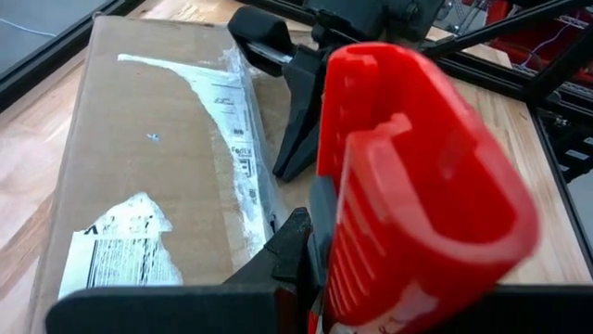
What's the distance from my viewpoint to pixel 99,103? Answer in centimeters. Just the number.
20.2
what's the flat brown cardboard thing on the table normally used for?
packing and shipping things
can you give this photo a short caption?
robot gripper at work over a wooden table
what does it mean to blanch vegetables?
boil them briefly, then cool in ice water
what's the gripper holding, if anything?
a red plastic object with an open top
